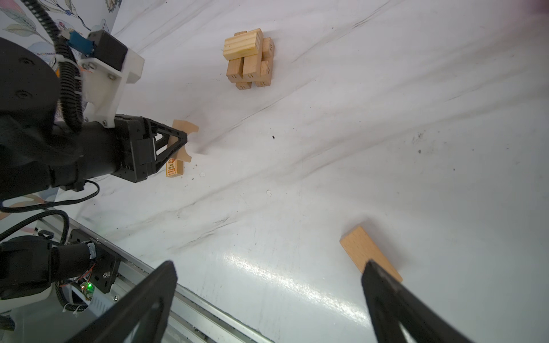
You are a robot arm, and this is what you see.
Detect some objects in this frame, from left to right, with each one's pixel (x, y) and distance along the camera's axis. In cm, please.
- wooden block: [234, 72], 31.3 cm
- wooden block: [242, 85], 34.3 cm
- wooden block: [249, 43], 29.2 cm
- wooden block: [251, 67], 30.0 cm
- wooden block: [268, 45], 31.6 cm
- wooden block: [357, 244], 20.9 cm

